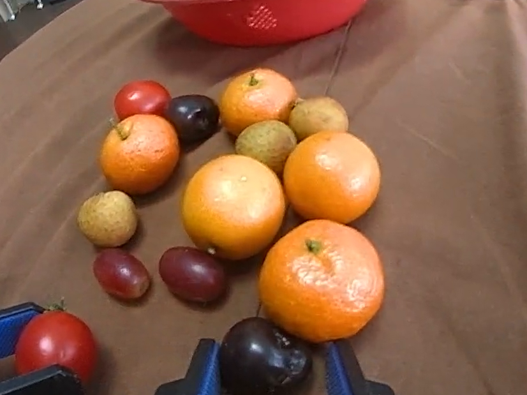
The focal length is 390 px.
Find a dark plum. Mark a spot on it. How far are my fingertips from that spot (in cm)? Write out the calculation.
Where the fingertips would meet: at (276, 358), depth ≈ 12.9 cm
Dark plum: at (265, 368), depth ≈ 10.4 cm
Ahead = object depth - fingertip depth = 10.4 - 12.9 = -2.5 cm
Right of the fingertips ≈ -0.3 cm
Down from the fingertips ≈ -0.4 cm
Distance = √(ahead² + right² + down²) = √((-2.5)² + (-0.3)² + (-0.4)²) = 2.5 cm
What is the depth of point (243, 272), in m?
0.140
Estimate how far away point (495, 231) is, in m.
0.132
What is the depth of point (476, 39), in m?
0.201
